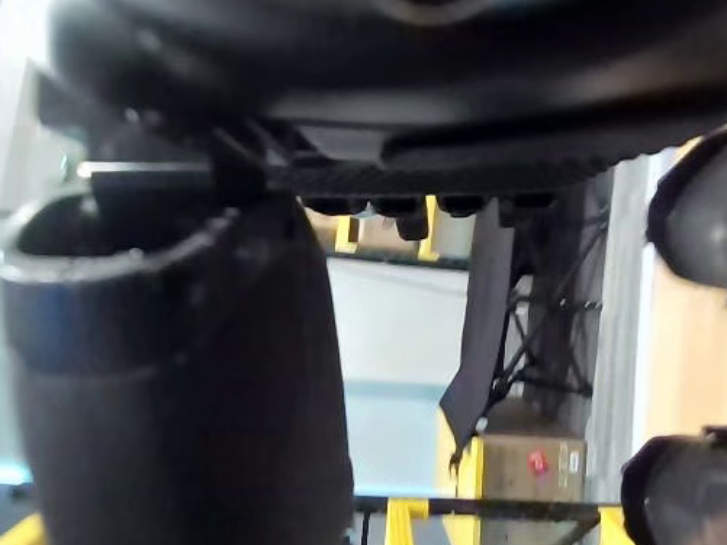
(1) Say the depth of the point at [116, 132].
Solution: It's about 2 inches away.
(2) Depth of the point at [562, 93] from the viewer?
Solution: 2 inches from the camera.
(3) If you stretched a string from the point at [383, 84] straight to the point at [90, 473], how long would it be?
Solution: Around 2 inches.
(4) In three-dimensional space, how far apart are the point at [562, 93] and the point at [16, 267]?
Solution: Close to 2 inches.
